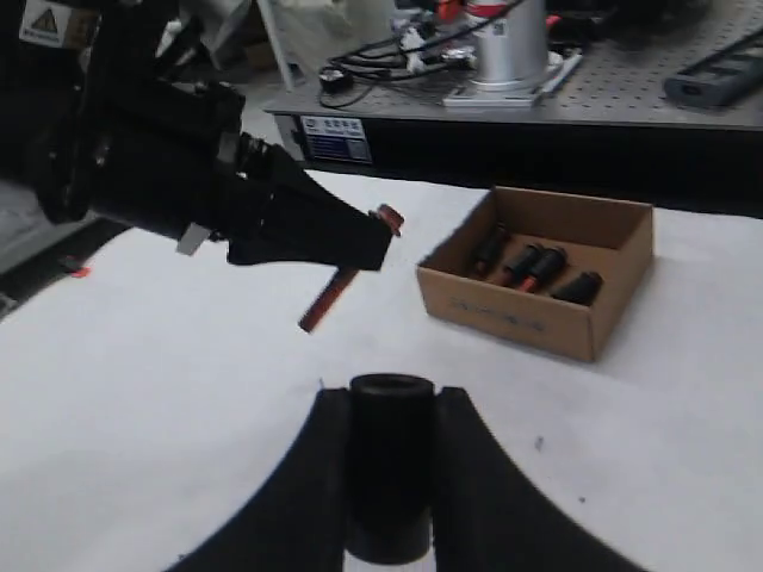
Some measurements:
Please estimate how far the box at [513, 312] lies from the sleeve at [390, 466]. Answer in centimeters.
=> 36.0
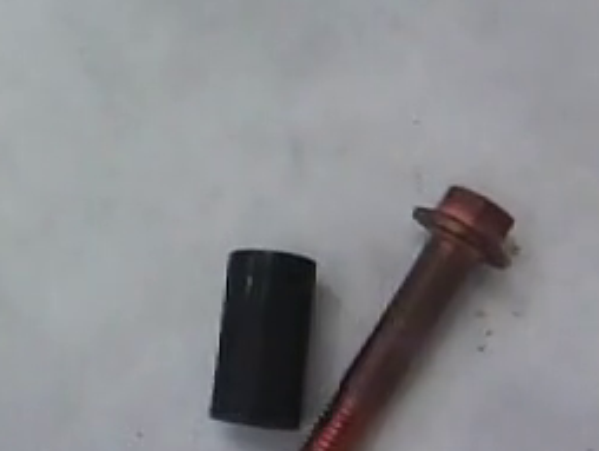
Please estimate how far the sleeve at [265, 338] lies from the bolt at [390, 348]. Answer in centimeters.
=> 2.4
